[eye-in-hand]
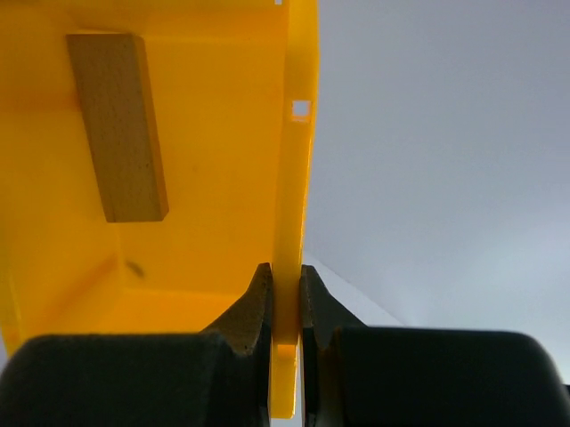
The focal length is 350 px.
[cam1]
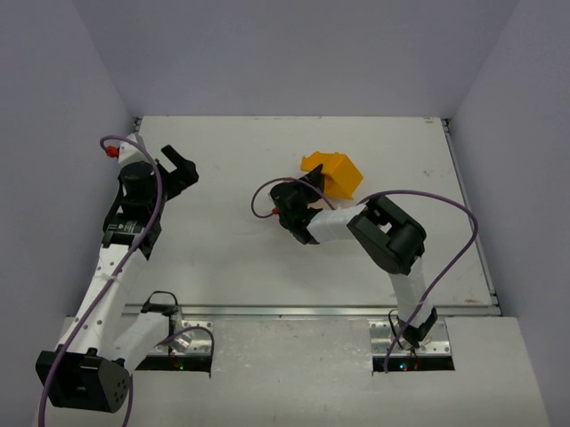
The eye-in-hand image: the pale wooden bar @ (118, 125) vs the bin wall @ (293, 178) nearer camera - The bin wall
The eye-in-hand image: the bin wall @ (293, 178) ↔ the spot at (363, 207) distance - 0.427 m
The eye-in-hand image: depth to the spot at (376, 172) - 0.491 m
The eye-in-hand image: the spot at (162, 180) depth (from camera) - 0.194 m
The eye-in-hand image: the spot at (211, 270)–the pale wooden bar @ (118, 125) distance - 0.098 m
